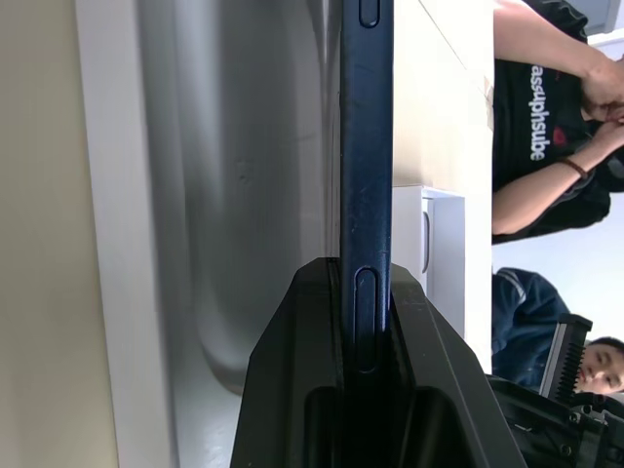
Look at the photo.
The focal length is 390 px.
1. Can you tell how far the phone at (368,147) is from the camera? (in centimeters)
Roughly 6.7 cm.
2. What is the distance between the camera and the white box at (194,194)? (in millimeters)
97 mm or so.
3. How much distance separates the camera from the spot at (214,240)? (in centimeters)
That's 10.3 cm.
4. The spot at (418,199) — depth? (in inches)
Around 8.1 in.
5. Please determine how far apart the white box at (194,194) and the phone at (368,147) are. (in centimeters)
4.9 cm
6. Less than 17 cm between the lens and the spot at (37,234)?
Yes
